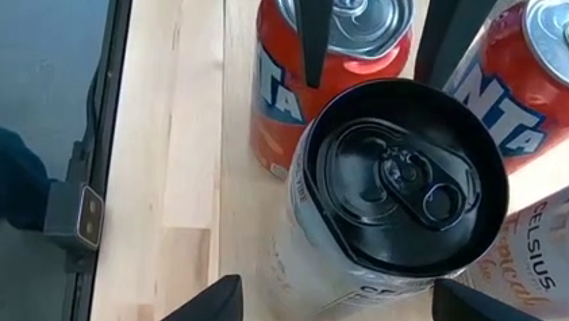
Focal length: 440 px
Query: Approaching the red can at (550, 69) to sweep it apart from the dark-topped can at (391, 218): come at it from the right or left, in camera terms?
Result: left
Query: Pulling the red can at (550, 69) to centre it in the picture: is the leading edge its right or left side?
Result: left
